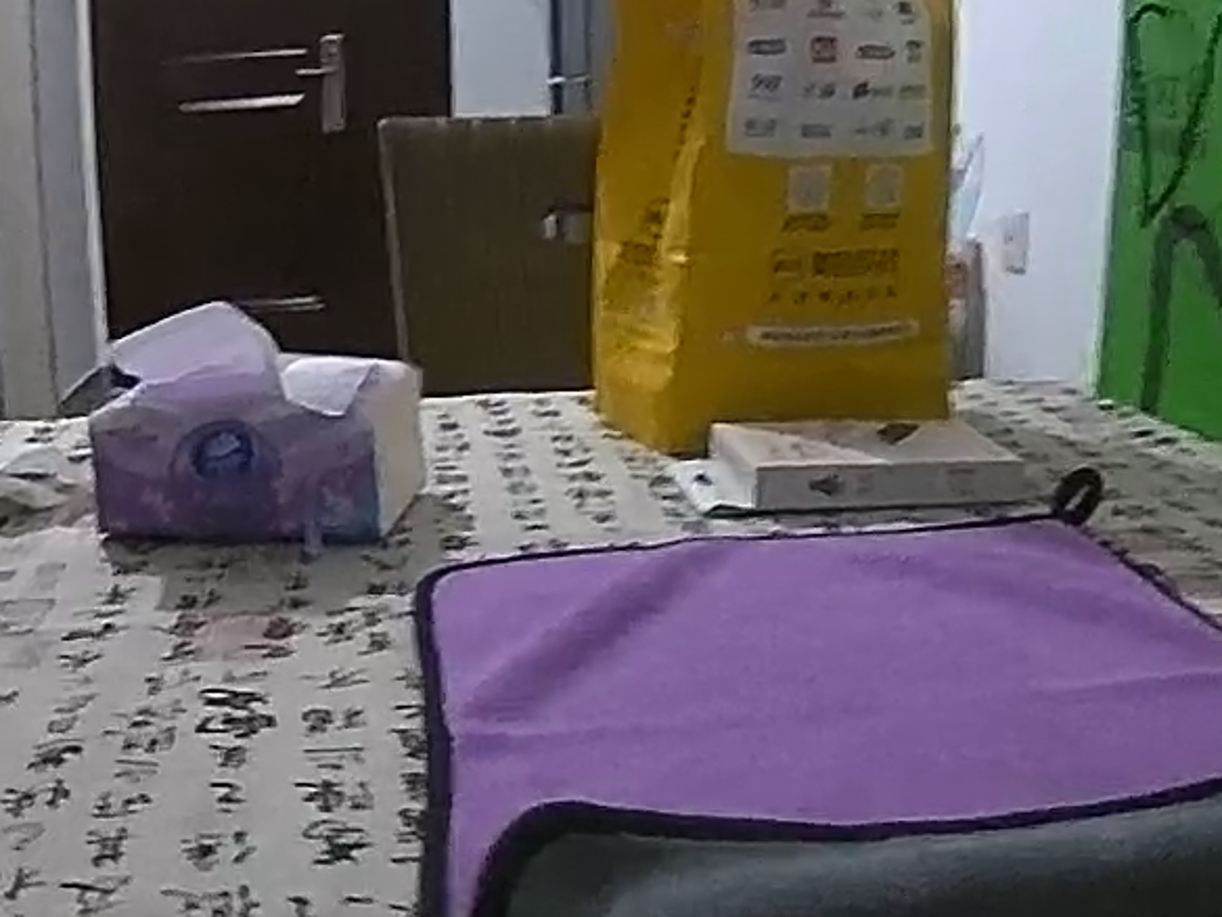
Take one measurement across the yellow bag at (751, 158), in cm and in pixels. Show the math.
True span ≈ 19.2 cm
Endpoints: (599, 157), (946, 161)
Apparent span = √((946 - 599)² + (161 - 157)²) = 347 px
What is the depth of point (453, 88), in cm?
475.9
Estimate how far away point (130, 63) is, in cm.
471.0
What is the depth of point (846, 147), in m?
0.773
